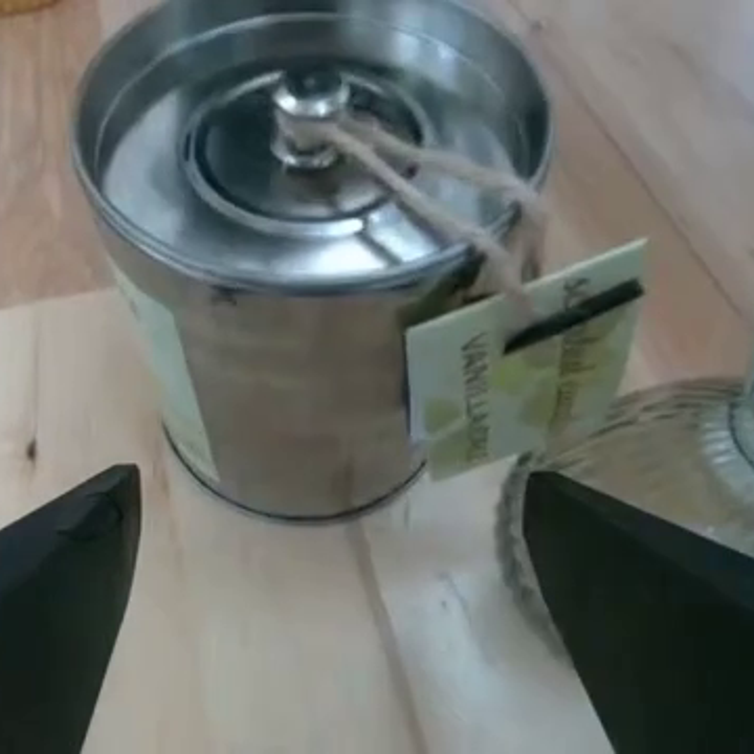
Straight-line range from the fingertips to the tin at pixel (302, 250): 0.040 meters.
